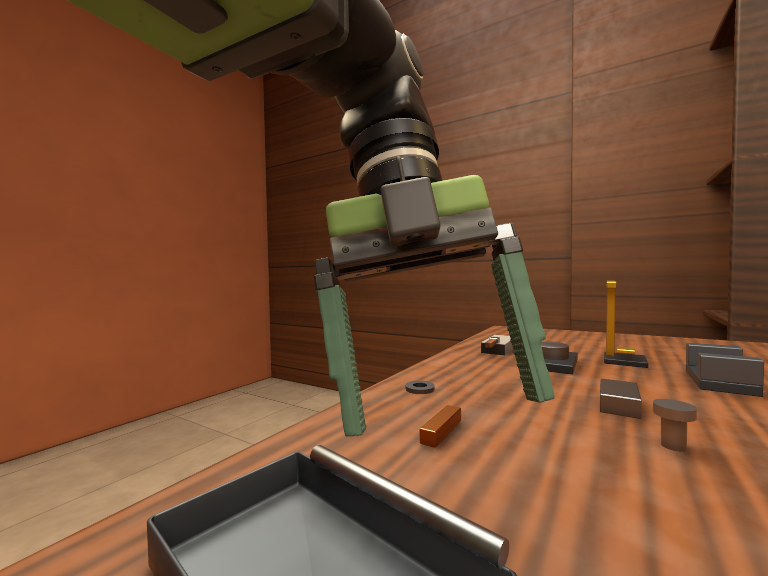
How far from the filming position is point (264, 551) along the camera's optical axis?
10.35 inches

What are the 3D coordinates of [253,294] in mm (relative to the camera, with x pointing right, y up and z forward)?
(-1164, -58, 3169)

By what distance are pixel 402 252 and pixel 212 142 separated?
10.318 ft

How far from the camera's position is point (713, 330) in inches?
64.91

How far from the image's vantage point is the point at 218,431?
2214 millimetres

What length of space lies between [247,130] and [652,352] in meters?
3.272

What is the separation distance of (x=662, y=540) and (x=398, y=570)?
0.206 metres

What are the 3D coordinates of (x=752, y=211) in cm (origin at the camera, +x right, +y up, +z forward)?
(130.5, 27.1, 125.8)

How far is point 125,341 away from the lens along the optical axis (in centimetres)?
232.5

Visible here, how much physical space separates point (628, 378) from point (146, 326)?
8.953 ft

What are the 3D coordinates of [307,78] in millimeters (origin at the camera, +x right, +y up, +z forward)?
(-48, 133, 225)

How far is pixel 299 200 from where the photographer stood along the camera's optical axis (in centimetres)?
306.3

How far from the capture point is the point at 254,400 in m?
2.754

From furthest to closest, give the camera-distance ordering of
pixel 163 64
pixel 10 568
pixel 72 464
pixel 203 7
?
1. pixel 163 64
2. pixel 72 464
3. pixel 10 568
4. pixel 203 7

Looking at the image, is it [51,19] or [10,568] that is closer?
[10,568]

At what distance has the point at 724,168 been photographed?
137.9 cm

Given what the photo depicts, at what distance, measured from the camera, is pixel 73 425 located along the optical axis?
2.100 meters

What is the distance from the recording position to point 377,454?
410 mm

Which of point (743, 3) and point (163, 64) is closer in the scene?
point (743, 3)

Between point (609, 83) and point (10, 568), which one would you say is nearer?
point (10, 568)

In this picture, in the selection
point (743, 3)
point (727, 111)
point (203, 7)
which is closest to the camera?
point (203, 7)

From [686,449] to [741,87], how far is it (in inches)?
60.67

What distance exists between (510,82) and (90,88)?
253.4cm
